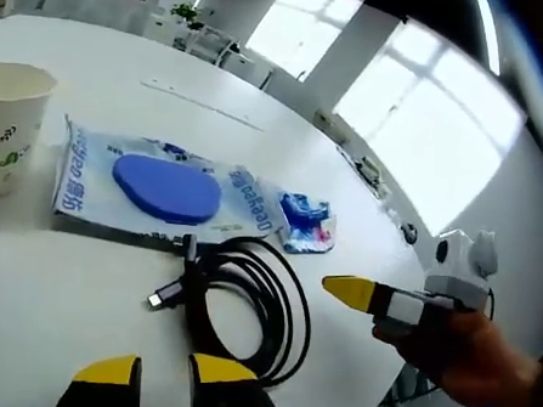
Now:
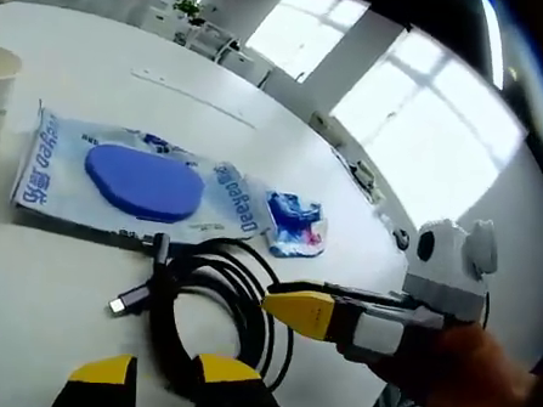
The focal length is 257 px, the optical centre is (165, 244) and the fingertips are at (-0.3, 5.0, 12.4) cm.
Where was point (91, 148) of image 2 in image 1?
[117, 159]
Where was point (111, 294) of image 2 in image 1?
[148, 290]
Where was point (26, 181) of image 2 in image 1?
[63, 190]
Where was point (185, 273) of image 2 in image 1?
[212, 270]
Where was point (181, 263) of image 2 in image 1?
[209, 260]
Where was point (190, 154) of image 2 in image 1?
[207, 161]
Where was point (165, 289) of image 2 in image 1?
[196, 285]
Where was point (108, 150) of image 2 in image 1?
[133, 159]
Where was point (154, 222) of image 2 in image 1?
[180, 225]
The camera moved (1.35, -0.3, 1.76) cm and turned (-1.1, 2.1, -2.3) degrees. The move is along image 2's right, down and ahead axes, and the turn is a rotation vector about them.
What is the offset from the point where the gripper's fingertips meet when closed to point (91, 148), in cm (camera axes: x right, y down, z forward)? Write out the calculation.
Same point in image 1: (117, 159)
Lens distortion: too large to triangulate
Depth ≈ 19.2 cm
Right of the camera ≈ -6.0 cm
Down from the camera ≈ -7.7 cm
Offset = (right, down, depth) - fingertips = (-6.0, -7.7, 19.2) - (-0.3, 5.0, 12.4) = (-5.7, -12.7, 6.8) cm
Between the fingers? no
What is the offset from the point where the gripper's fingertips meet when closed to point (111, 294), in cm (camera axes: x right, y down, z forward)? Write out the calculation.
Same point in image 1: (148, 290)
Lens distortion: small
Without the rotation = (148, 290) rotated by (1.1, -2.1, 2.3) degrees = (137, 284)
Parallax in x = 137 - 111 = 26 px
Pixels from centre = 137 - 165 = -28 px
Depth = (focal length * move right - pixels from centre * move ahead) / parallax = (257 * 1.35 - (-28) * 1.76) / 26 = (346.95 - (-49.28)) / 26 = 396.23 / 26 = 15.2 cm
Right of the camera = (x - centre x) * depth / focal length = (111 - 165) * 15.2 / 257 = -3.2 cm
Down from the camera = (y - centre y) * depth / focal length = (294 - 244) * 15.2 / 257 = 3.0 cm
Offset = (right, down, depth) - fingertips = (-3.2, 3.0, 15.2) - (-0.3, 5.0, 12.4) = (-2.9, -2.0, 2.8) cm
Between the fingers? no
